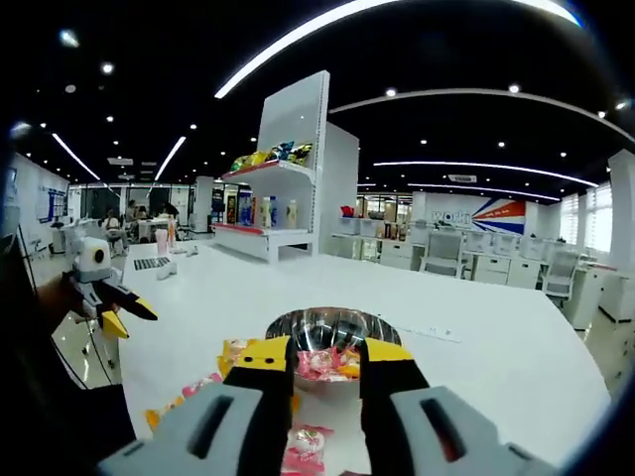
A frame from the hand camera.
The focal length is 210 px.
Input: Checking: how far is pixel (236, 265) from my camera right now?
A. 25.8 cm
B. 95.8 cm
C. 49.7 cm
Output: B.
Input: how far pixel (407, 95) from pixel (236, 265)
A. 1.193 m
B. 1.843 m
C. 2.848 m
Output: C.
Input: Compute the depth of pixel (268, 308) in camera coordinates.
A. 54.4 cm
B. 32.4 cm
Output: A.
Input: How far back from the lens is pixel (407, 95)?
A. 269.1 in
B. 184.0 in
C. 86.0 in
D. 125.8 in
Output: C.
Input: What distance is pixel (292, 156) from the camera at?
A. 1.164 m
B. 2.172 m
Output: A.
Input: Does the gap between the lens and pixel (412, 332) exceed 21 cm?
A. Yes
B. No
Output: A.
